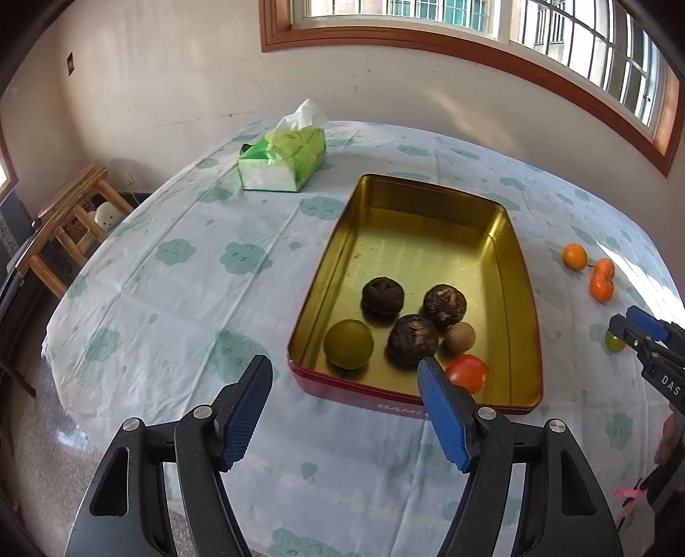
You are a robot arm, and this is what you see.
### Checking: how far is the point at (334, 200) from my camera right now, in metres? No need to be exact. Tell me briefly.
The camera is separated from the point at (334, 200) by 0.33 metres.

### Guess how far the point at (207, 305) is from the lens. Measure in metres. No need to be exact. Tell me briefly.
Along the camera's viewing axis, the point at (207, 305) is 0.23 metres out.

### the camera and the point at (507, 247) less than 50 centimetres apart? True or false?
true

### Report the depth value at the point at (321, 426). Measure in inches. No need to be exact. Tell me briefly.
The point at (321, 426) is at a depth of 7 inches.

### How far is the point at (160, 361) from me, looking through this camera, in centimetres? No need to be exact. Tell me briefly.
In this image, the depth of the point at (160, 361) is roughly 19 centimetres.

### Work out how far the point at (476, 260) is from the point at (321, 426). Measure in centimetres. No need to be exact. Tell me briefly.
The distance from the point at (476, 260) to the point at (321, 426) is 23 centimetres.

